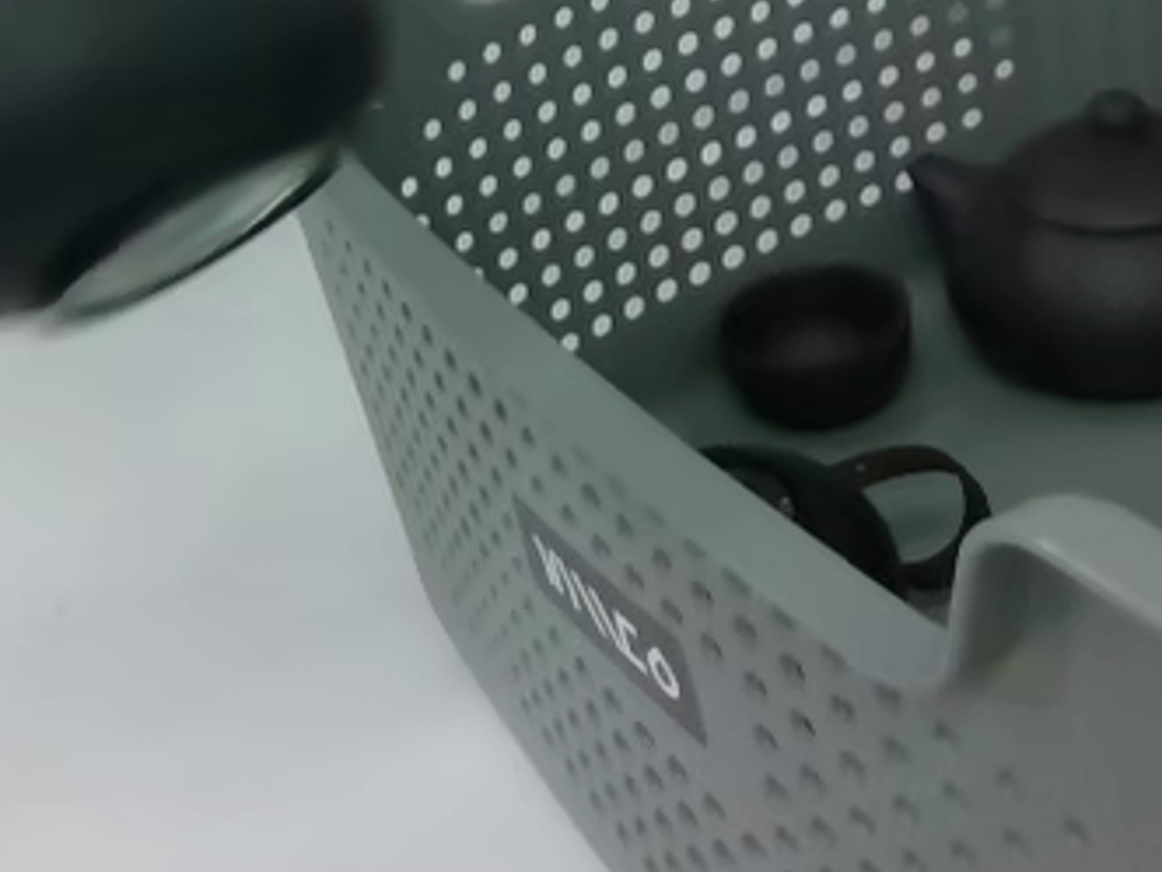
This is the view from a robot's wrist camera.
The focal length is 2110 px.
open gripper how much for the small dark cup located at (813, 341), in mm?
47 mm
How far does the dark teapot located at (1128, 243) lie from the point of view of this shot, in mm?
491 mm
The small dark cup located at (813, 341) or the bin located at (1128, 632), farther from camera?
The small dark cup
